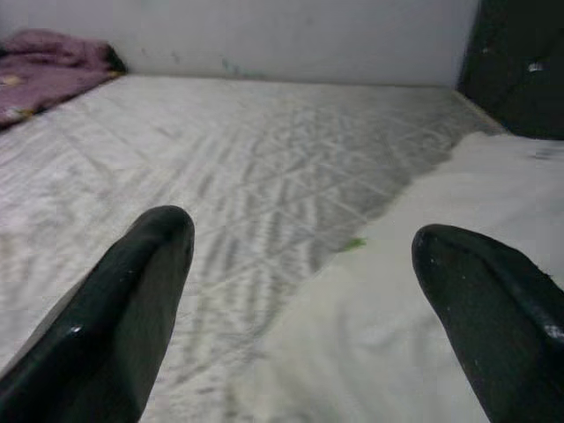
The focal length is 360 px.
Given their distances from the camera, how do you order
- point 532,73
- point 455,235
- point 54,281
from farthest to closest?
1. point 532,73
2. point 54,281
3. point 455,235

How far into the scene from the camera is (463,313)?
0.080 m

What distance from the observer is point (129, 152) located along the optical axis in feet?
2.622

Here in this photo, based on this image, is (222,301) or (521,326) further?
(222,301)

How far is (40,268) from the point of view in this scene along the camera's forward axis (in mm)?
489

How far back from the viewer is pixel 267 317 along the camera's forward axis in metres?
0.426

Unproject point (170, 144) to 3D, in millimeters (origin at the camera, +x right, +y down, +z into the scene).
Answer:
(-268, -157, 839)

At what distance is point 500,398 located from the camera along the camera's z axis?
6.9 centimetres

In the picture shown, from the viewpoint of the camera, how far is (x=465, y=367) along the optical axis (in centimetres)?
8.1

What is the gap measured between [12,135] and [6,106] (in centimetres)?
16.0

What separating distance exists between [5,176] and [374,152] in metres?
0.779

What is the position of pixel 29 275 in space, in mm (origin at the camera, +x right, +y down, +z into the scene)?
(-343, 87, 478)

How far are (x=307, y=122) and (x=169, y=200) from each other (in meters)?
0.499

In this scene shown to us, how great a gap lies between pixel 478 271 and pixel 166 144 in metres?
0.845

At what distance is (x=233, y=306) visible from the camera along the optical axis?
1.443ft

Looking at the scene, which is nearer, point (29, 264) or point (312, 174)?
point (29, 264)

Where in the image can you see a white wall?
[263,36]

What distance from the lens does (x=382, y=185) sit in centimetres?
70.5
